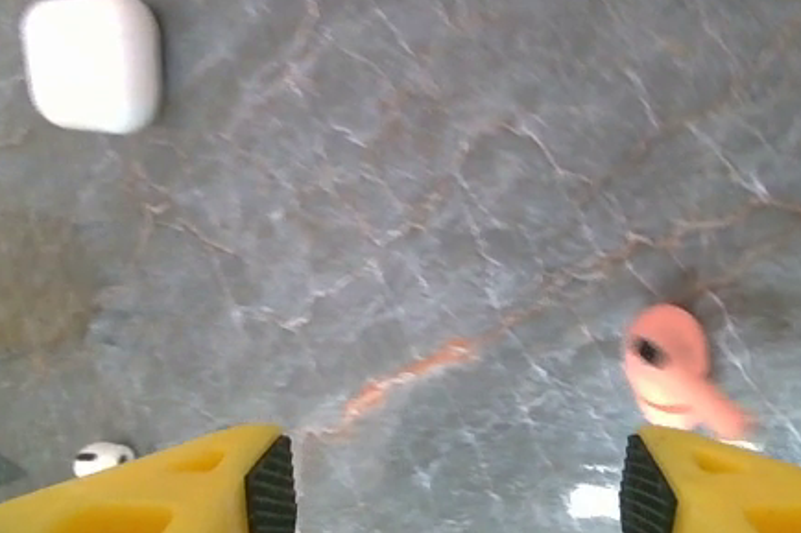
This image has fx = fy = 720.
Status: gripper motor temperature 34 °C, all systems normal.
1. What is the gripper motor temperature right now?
34 °C
2. Where does the closed white charging case @ <89, 61> sit, left or right, with respect to the gripper? Use a full sentence.
Relative to my fingers, the closed white charging case @ <89, 61> is on my left.
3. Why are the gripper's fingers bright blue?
The gripper's fingers are actually yellow, with black ridged pads.
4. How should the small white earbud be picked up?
Gently, without squeezing hard
5. If the end effector travels 8.1 cm straight along where it's pointed, does it stop short of the closed white charging case @ <89, 61>? Return a boolean.
True
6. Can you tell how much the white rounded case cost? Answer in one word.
Unknown
